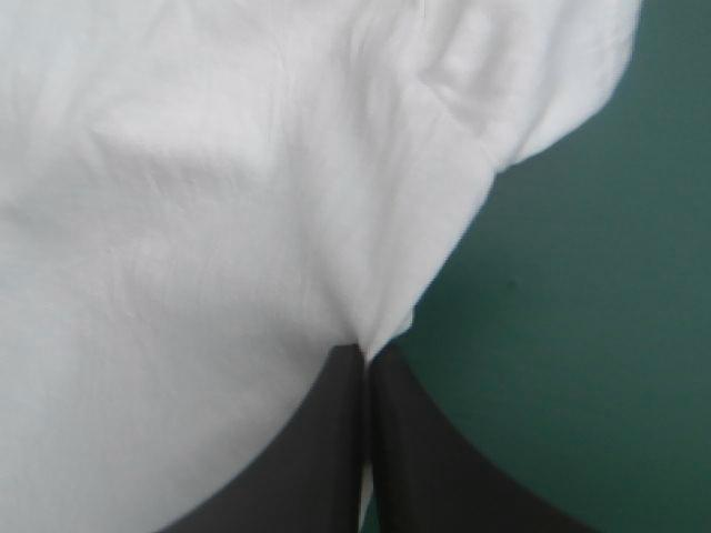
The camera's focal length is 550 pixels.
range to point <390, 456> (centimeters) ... 8.4
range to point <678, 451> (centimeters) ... 21.1
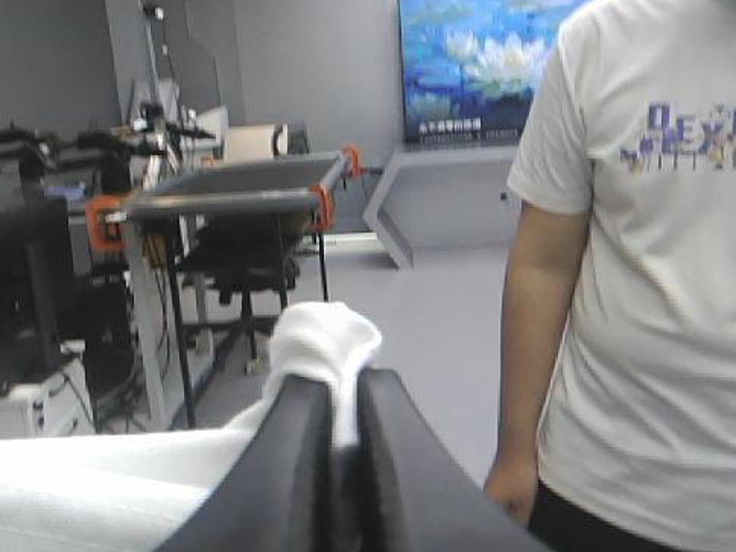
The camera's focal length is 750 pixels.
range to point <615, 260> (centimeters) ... 81.0
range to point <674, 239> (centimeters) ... 75.3
